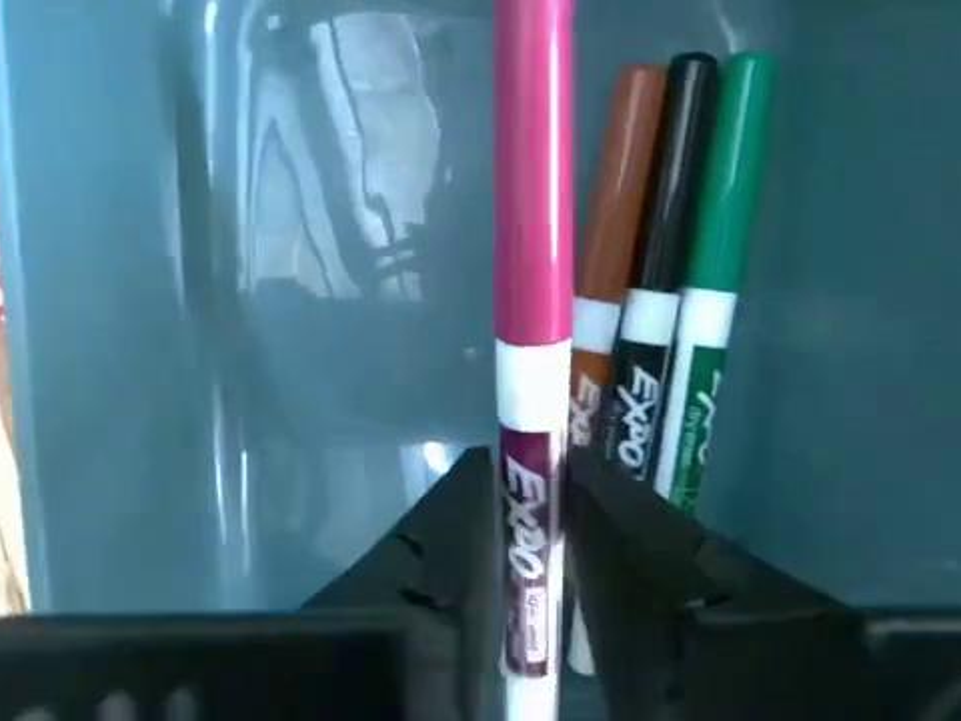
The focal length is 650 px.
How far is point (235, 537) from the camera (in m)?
0.152
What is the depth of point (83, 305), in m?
0.104
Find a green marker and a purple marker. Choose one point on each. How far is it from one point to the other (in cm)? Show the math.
Green marker: at (733, 167), depth ≈ 12.9 cm
Purple marker: at (525, 333), depth ≈ 8.9 cm
Gap across the image ≈ 5.7 cm
Depth gap = 12.9 - 8.9 = 4.0 cm
Distance = √(gap across the image² + depth gap²) = √(5.7² + 4.0²) = 7.0 cm
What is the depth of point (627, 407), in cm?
13.8
